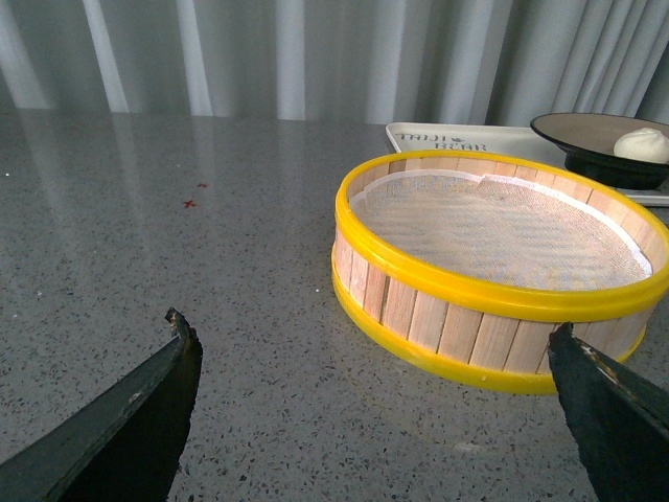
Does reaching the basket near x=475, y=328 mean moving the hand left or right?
right

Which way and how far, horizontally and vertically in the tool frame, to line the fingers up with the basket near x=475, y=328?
right: 2.5 in, down: 2.8 in

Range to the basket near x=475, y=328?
8.5 in

